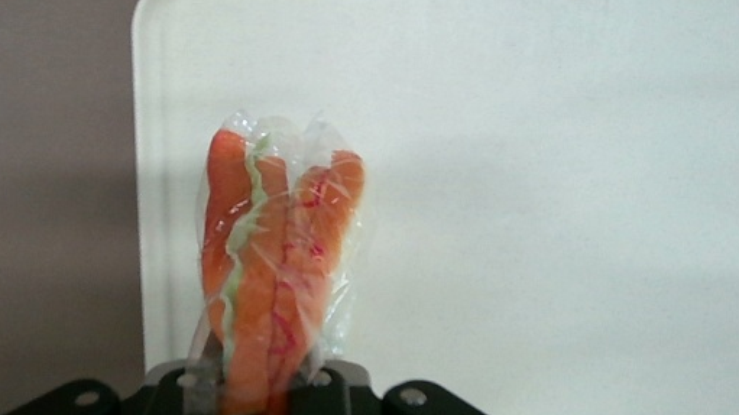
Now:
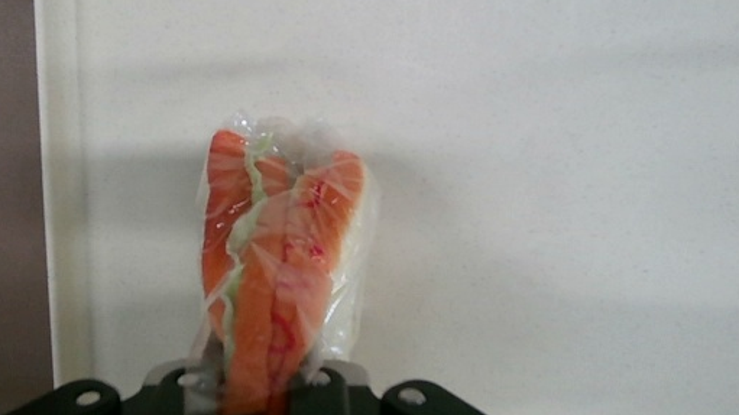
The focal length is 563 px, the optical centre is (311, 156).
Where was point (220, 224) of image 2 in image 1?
moved
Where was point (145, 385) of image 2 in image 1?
on the gripper
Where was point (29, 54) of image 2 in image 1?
[122, 85]
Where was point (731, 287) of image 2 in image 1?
[646, 250]
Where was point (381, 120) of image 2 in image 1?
[393, 133]
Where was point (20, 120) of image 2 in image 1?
[115, 136]
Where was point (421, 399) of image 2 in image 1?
on the gripper
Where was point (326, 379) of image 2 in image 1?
on the gripper
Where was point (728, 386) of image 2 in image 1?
[646, 323]
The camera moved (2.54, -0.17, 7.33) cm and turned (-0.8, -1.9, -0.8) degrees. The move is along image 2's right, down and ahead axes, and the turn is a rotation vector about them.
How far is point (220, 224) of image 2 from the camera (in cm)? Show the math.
Same point in image 1: it moved, so can't triangulate
Estimated depth ≈ 15.8 cm
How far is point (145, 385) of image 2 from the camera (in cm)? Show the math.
Same point in image 1: it moves with the camera, so can't triangulate
Estimated depth ≈ 12.2 cm
